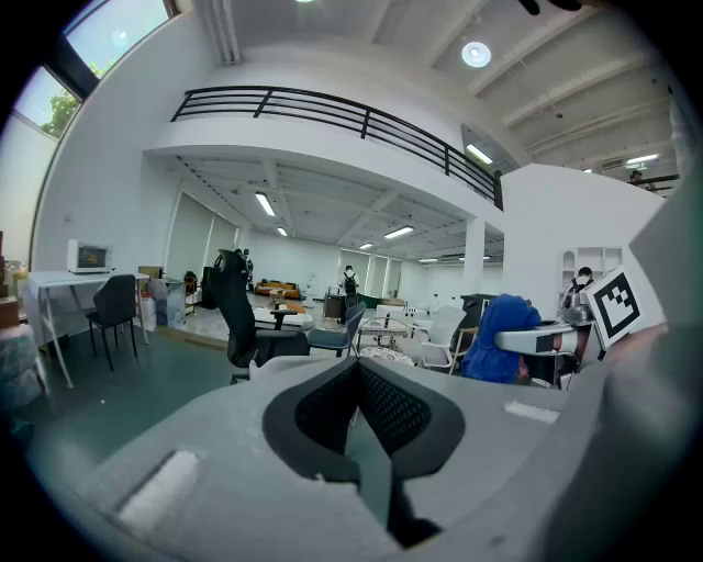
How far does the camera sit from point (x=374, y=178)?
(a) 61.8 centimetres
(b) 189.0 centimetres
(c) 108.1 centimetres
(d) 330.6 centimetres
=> (b)
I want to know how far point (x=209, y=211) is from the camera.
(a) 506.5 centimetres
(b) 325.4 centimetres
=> (b)
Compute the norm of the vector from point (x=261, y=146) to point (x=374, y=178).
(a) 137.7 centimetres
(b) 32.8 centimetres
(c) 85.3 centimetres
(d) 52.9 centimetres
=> (a)
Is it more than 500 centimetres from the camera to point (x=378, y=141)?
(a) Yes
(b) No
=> (b)
